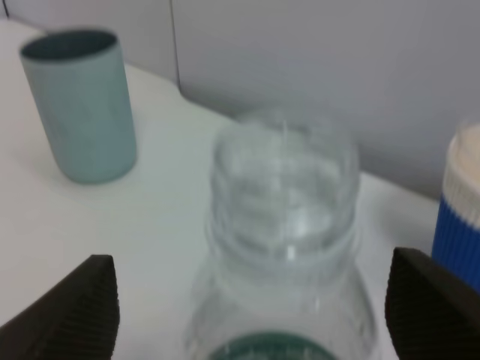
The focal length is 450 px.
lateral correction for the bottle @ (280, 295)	Right by 2.2 centimeters.
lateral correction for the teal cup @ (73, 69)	Left by 11.1 centimeters.
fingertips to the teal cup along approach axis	20.3 centimeters.
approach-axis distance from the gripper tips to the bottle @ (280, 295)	13.0 centimeters.
